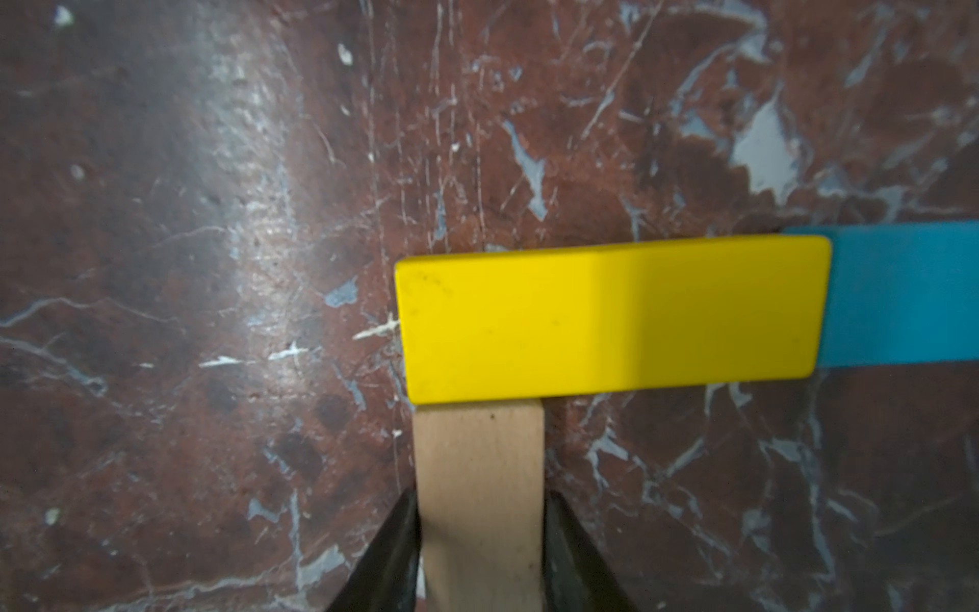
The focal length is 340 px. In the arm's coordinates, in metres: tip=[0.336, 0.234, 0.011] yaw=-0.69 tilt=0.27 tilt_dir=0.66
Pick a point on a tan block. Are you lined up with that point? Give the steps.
Tan block: pixel (480, 450)
Where the gripper would land: (481, 503)
Gap right in the image ≈ -0.001 m
Gap up in the image ≈ 0.022 m
Image right, in the arm's axes = (cos(yaw), sin(yaw)) = (cos(-0.69), sin(-0.69)) = (0.771, -0.637)
Image up, in the arm's axes = (-sin(yaw), cos(yaw)) = (0.637, 0.771)
Move = gap right × image right + gap up × image up = -0.001 × (0.771, -0.637) + 0.022 × (0.637, 0.771) = (0.013, 0.018) m
New position = tip + move = (0.336, 0.234) + (0.013, 0.018) = (0.349, 0.252) m
Length of the move = √(0.013² + 0.018²) = 0.022 m
Lined up (within 0.02 m)? 0.022 ≥ 0.02, so no
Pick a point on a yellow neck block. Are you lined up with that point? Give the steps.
Yellow neck block: pixel (610, 319)
Where the gripper would land: (481, 503)
Gap right in the image ≈ 0.026 m
Gap up in the image ≈ 0.051 m
Image right, in the arm's axes = (cos(yaw), sin(yaw)) = (cos(-0.69), sin(-0.69)) = (0.771, -0.637)
Image up, in the arm's axes = (-sin(yaw), cos(yaw)) = (0.637, 0.771)
Move = gap right × image right + gap up × image up = 0.026 × (0.771, -0.637) + 0.051 × (0.637, 0.771) = (0.053, 0.023) m
New position = tip + move = (0.336, 0.234) + (0.053, 0.023) = (0.389, 0.257) m
Length of the move = √(0.053² + 0.023²) = 0.058 m
Lined up (within 0.02 m)? 0.058 ≥ 0.02, so no
